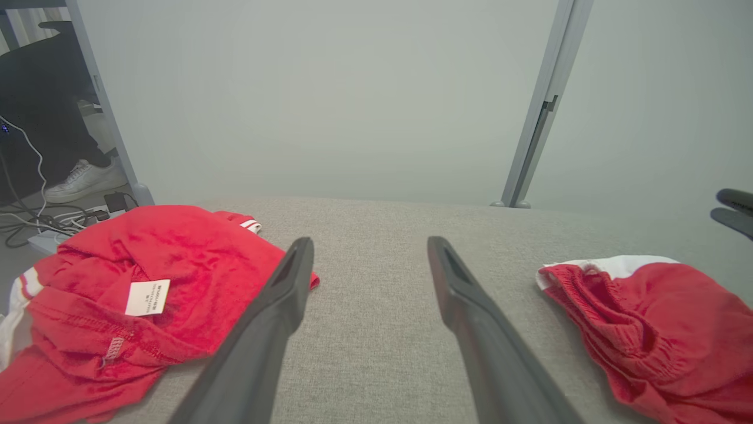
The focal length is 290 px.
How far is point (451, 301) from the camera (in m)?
0.082
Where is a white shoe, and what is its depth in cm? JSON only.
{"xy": [90, 178], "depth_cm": 124.2}
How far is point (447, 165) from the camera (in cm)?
71.0
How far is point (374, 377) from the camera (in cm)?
20.2
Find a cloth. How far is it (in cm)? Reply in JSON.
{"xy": [100, 354], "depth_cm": 17.7}
